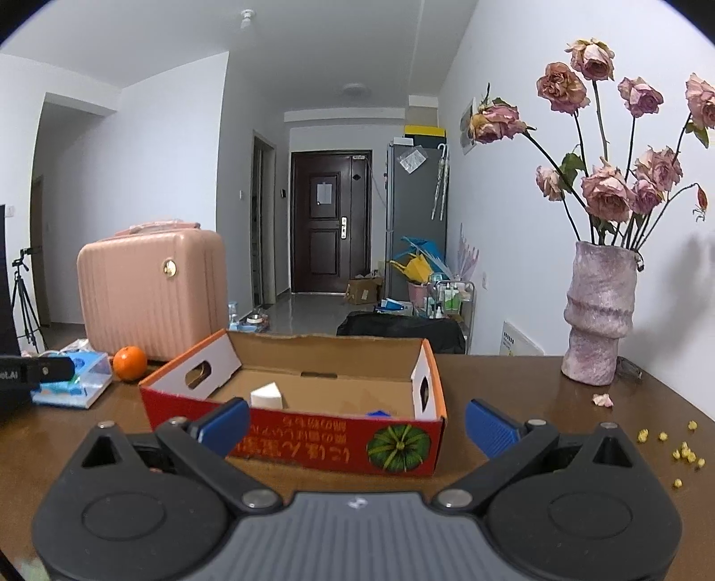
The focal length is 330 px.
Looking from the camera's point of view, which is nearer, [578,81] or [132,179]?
[578,81]

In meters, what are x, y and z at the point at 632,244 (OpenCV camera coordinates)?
(0.450, -0.130, 0.399)

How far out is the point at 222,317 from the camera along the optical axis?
601 mm

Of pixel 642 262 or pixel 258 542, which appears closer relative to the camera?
pixel 258 542

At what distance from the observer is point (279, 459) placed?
1.020 feet

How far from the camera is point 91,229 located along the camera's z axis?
2586 mm

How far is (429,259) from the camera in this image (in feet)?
8.55

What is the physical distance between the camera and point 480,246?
190.5cm

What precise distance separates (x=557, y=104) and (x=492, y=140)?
127 millimetres

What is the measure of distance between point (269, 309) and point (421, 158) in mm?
2530

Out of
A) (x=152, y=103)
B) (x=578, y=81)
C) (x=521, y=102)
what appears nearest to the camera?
(x=578, y=81)

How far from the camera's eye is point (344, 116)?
12.930ft

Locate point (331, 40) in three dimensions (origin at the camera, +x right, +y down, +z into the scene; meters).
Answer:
(-0.241, -2.467, 2.116)

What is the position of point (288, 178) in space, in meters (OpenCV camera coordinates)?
(-1.024, -2.102, 4.442)

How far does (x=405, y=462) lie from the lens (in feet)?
0.97

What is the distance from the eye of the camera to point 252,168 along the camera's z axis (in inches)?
127.03

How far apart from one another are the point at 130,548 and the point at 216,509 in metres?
0.02

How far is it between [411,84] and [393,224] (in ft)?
5.42

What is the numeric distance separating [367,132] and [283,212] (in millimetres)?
1676

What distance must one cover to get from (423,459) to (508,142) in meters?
1.59

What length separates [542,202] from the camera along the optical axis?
1.07m

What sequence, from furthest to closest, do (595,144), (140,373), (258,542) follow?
(595,144), (140,373), (258,542)

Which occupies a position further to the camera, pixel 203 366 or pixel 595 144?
pixel 595 144
